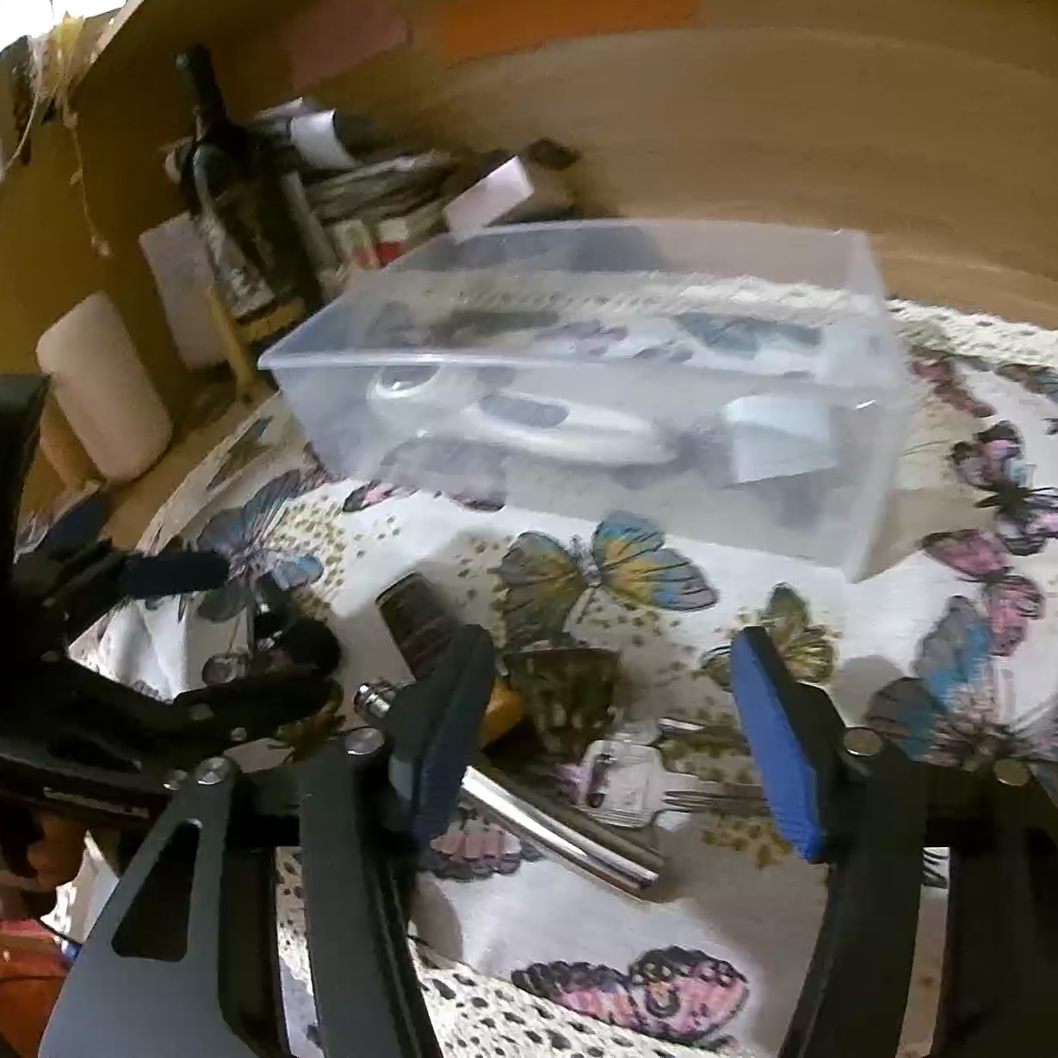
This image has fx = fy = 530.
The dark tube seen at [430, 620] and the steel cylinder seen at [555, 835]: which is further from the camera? dark tube
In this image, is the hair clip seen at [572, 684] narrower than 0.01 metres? no
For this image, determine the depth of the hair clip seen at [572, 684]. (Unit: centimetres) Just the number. 14.3
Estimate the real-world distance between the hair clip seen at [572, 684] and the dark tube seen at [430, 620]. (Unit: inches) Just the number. 2.2
